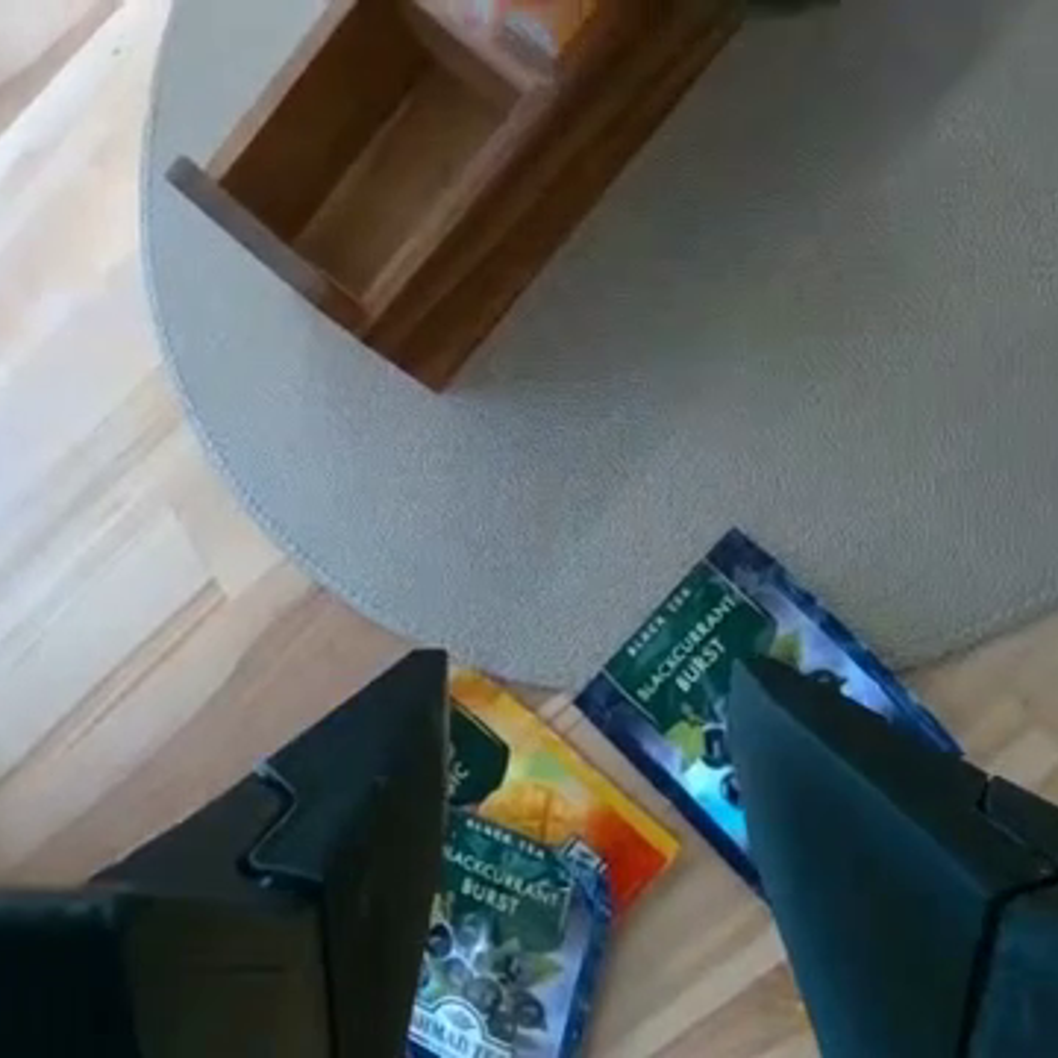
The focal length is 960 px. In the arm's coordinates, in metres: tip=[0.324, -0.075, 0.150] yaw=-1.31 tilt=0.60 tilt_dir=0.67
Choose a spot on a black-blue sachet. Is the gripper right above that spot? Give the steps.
Black-blue sachet: pixel (695, 662)
Where the gripper would land: (711, 716)
Gap right in the image: about -0.003 m
Gap up in the image: about 0.013 m
Image right, in the arm's axes = (cos(yaw), sin(yaw)) = (cos(-1.31), sin(-1.31)) = (0.258, -0.966)
Image up, in the arm's axes = (-sin(yaw), cos(yaw)) = (0.966, 0.258)
Move = gap right * image right + gap up * image up = -0.003 * (0.258, -0.966) + 0.013 * (0.966, 0.258) = (0.012, 0.006) m
New position = tip + move = (0.324, -0.075) + (0.012, 0.006) = (0.336, -0.069) m
Length of the move = sqrt(0.012^2 + 0.006^2) = 0.013 m
Lined up (within 0.02 m)? 0.013 < 0.02, so yes
